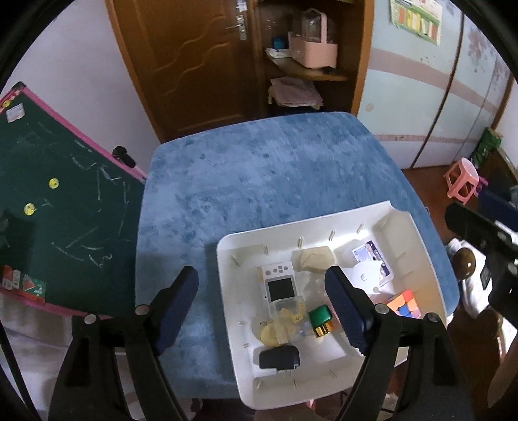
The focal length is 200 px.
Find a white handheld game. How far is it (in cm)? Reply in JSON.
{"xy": [279, 282], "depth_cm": 29.6}
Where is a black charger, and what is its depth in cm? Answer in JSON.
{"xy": [280, 356], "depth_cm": 23.7}
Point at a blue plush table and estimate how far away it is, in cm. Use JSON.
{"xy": [259, 168], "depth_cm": 45.4}
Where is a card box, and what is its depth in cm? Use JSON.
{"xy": [372, 259], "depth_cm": 28.9}
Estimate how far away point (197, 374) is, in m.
0.242
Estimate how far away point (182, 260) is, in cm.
35.2
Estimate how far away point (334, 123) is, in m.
0.535
